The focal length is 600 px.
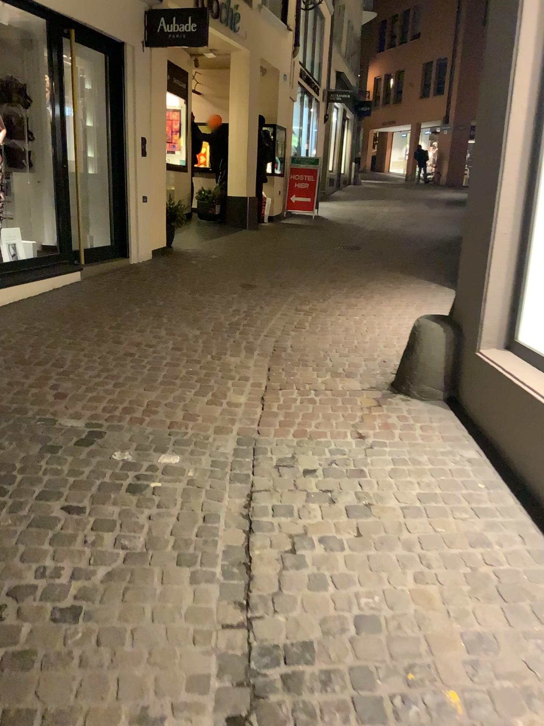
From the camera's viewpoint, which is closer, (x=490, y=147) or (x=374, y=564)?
(x=374, y=564)

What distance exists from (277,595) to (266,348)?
2.53 meters

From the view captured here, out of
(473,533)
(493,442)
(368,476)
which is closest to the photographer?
(473,533)

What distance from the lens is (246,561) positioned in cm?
213

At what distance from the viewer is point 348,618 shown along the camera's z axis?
6.15 ft

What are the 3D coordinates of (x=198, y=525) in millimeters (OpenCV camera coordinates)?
(-279, 652, 2311)

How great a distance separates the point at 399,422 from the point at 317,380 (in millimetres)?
726

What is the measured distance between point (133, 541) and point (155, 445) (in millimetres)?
753

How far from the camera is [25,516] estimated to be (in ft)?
7.40

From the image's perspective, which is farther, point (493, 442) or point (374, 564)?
point (493, 442)

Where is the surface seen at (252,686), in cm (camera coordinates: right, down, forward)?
(-5, 90, 163)

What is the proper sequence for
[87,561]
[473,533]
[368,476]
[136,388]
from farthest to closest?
[136,388] > [368,476] > [473,533] > [87,561]

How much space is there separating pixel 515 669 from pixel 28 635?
1.39 m

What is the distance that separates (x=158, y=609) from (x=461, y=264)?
8.19 ft

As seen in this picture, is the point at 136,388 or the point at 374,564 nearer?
the point at 374,564

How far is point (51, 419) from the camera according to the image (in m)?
3.06

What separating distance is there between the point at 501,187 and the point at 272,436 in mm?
1696

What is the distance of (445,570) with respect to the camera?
2096 millimetres

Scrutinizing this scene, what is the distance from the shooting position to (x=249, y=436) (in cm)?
305

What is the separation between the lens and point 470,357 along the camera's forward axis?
3.27m

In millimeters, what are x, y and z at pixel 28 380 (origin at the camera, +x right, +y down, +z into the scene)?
(-1417, 146, 3510)

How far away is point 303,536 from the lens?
228 cm

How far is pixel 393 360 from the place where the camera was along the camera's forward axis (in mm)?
4211
